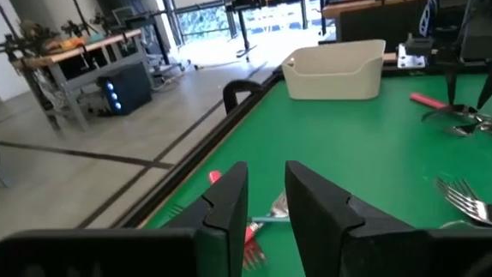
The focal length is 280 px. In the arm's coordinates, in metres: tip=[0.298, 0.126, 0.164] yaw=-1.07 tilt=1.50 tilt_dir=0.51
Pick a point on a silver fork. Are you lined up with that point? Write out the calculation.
Silver fork: pixel (489, 213)
Where the gripper would land, going straight down: below the picture
Gap right in the picture ≈ 0.189 m
Gap up in the picture ≈ 0.101 m
Picture right, in the arm's axes = (cos(yaw), sin(yaw)) = (cos(-1.07), sin(-1.07)) = (0.480, -0.877)
Picture up, in the arm's axes = (-sin(yaw), cos(yaw)) = (0.877, 0.480)
Move = gap right · picture right + gap up · picture up = 0.189 · (0.480, -0.877) + 0.101 · (0.877, 0.480) = (0.179, -0.117) m
Target = tip + move = (0.298, 0.126) + (0.179, -0.117) = (0.477, 0.009) m
Distance to move = √(0.179² + (-0.117)²) = 0.214 m
Lined up (within 0.02 m)? 0.214 ≥ 0.02, so no
